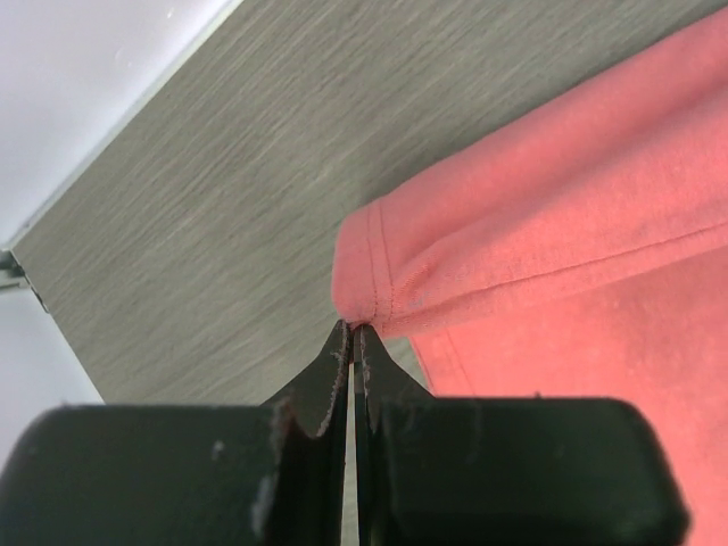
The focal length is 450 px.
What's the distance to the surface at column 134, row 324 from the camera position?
33.8 centimeters
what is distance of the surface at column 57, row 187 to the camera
34.4 centimeters
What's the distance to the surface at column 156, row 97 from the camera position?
29.8 centimeters
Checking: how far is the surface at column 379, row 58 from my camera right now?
24.8 centimeters
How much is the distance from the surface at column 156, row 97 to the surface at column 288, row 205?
12.1 centimeters
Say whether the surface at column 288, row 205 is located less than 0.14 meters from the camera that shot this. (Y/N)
N
